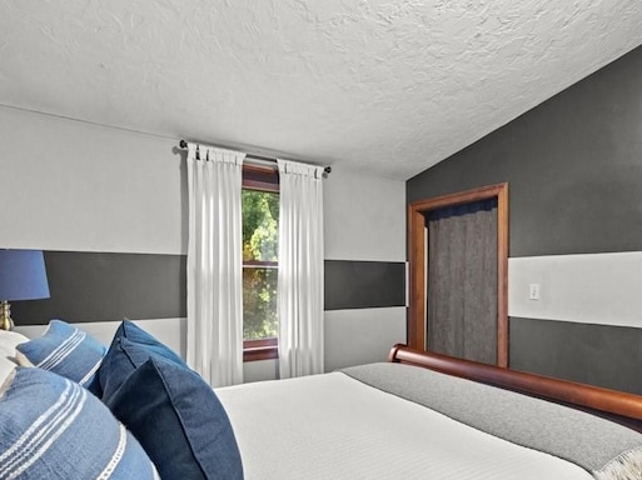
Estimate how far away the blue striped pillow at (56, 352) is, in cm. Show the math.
Edges: (17, 346), (96, 382)
Actual size ~ 27.7 cm
Apparent size = sqrt((96 - 17)**2 + (382 - 346)**2) = 87 px
Focal length ~ 400 px
Distance = focal length * actual size / apparent size = 400 * 27.7 / 87 = 127.4 cm
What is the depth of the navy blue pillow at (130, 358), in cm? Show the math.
Edges: (98, 393), (180, 357)
Actual size ~ 26.1 cm
Apparent size = sqrt((180 - 98)**2 + (393 - 357)**2) = 90 px
Distance = focal length * actual size / apparent size = 400 * 26.1 / 90 = 116.0 cm
